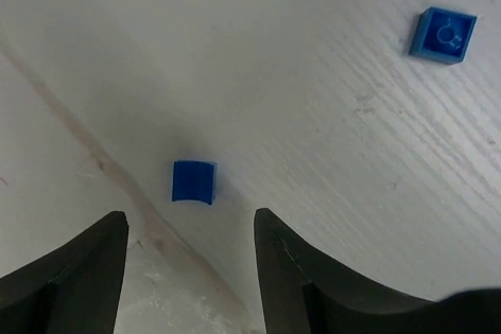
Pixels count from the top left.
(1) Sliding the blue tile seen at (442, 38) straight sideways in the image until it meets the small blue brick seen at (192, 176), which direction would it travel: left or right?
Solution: left
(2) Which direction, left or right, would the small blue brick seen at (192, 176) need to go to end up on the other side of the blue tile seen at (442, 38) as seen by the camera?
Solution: right
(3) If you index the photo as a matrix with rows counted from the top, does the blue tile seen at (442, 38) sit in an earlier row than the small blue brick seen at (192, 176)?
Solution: yes
